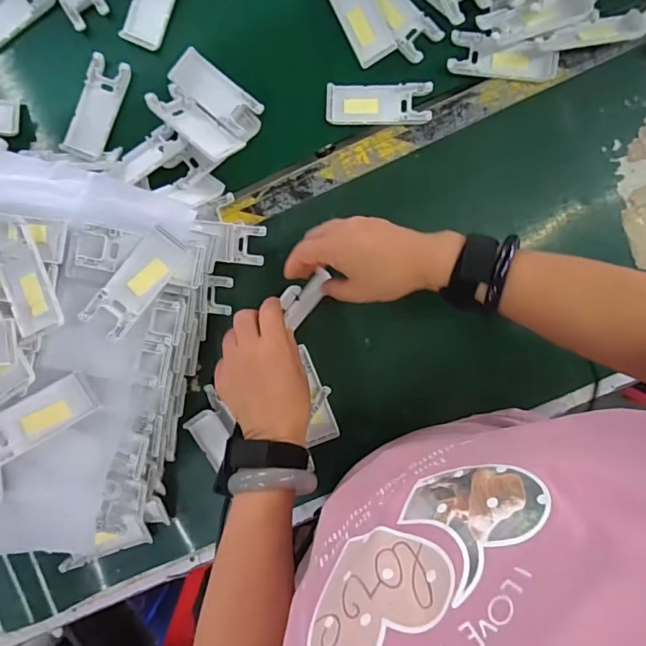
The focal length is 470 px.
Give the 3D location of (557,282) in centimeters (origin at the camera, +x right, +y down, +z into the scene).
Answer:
(17.1, -3.0, 34.1)

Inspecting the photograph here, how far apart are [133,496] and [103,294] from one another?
187 mm

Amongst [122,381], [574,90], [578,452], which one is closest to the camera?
[578,452]

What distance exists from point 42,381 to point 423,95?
0.454 metres

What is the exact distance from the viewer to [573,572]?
181 mm

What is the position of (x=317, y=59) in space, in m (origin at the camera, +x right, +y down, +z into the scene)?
(-0.005, -0.274, 0.485)

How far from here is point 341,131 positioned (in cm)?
50.1

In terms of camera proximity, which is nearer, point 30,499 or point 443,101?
point 30,499

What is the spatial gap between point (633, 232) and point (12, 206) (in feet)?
1.991

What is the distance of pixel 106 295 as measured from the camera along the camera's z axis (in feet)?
1.337

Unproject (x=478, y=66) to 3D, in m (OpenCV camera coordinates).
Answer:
(0.160, -0.262, 0.477)

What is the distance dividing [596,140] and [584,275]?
0.233 meters

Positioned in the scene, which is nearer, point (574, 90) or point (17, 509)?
point (17, 509)

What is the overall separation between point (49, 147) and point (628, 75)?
0.614 metres

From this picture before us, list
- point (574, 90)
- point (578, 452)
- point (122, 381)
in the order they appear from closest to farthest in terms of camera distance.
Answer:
point (578, 452)
point (122, 381)
point (574, 90)

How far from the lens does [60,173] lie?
0.423m

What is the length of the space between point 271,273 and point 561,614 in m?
0.381

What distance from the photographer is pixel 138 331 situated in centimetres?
41.2

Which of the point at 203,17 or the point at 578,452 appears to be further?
the point at 203,17

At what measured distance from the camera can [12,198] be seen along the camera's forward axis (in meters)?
0.423

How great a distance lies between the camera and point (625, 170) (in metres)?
0.480

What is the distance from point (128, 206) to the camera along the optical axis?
0.422m

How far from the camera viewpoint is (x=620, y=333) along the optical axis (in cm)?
32.3
